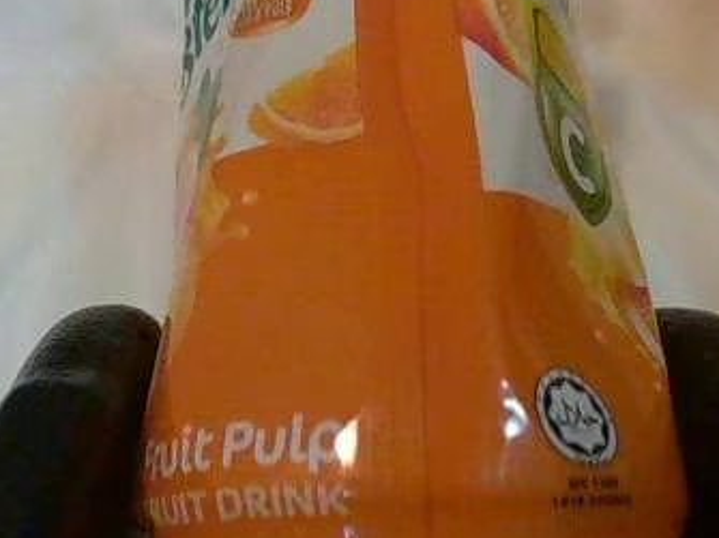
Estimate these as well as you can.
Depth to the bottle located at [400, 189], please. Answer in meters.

0.073 meters

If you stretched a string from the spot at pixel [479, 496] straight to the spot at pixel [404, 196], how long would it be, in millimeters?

25 millimeters

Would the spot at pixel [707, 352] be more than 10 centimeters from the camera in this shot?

No

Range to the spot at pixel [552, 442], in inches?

2.6 inches

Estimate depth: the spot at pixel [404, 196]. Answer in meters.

0.073 meters

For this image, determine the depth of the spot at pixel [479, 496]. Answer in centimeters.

6.3 centimeters

